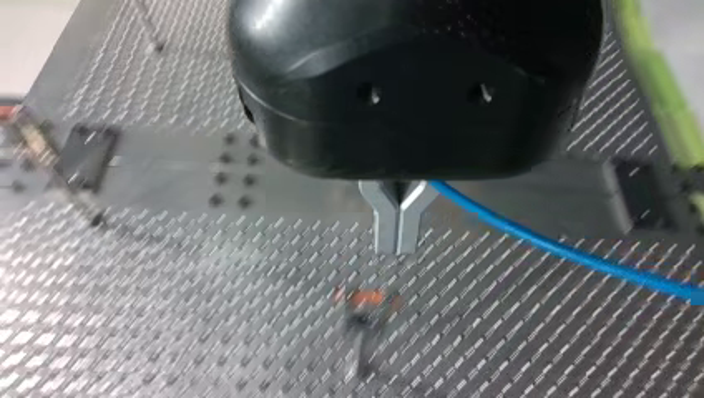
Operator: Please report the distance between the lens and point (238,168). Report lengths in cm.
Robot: 57.1 cm
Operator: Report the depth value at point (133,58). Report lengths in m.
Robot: 0.662 m
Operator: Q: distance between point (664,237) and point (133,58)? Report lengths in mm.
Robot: 673 mm
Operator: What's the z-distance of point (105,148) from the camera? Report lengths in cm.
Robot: 57.4 cm
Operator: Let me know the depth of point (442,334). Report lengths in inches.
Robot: 18.6 in
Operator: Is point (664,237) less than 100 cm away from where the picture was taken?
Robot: Yes
